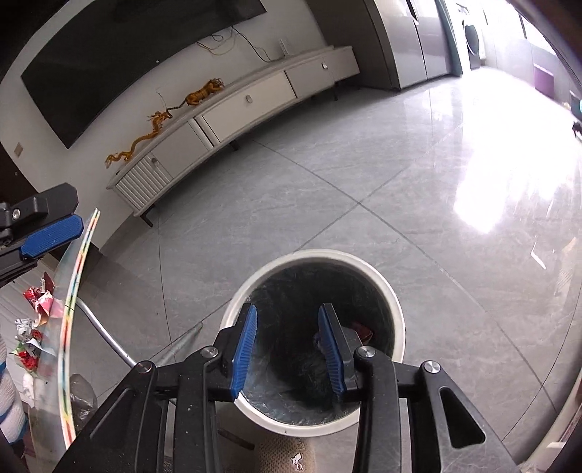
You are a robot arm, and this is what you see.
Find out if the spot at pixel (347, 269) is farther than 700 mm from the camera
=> no
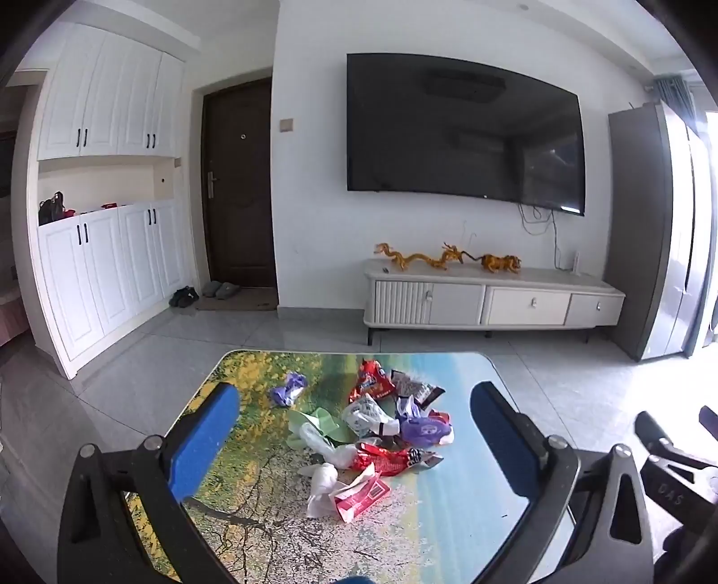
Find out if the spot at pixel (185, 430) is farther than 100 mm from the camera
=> no
